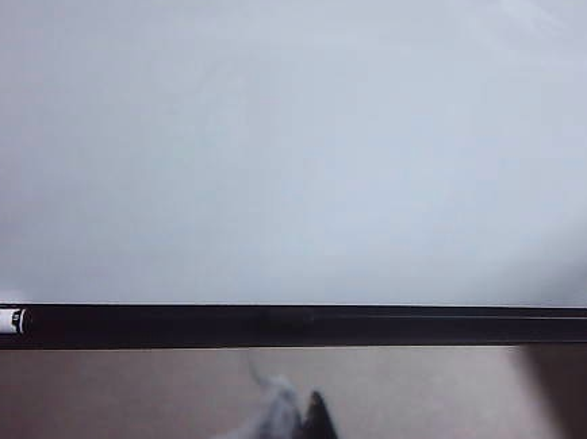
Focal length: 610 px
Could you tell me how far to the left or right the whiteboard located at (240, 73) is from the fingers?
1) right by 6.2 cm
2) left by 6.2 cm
2
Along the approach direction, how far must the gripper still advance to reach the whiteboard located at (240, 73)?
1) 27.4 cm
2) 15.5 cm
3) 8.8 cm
1
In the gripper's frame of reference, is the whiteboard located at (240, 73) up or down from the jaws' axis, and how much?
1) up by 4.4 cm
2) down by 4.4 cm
2
